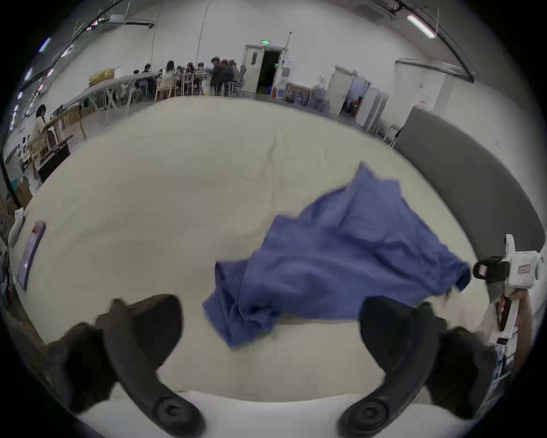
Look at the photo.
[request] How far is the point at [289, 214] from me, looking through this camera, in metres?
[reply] Its depth is about 0.248m.
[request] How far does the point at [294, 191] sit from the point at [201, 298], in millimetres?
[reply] ~228mm
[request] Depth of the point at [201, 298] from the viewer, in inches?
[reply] Approximately 5.6in.
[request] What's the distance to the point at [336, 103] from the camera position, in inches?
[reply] Roughly 210.7in.
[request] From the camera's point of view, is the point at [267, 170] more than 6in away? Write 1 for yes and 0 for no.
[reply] 1
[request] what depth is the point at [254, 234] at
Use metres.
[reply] Roughly 0.210m.
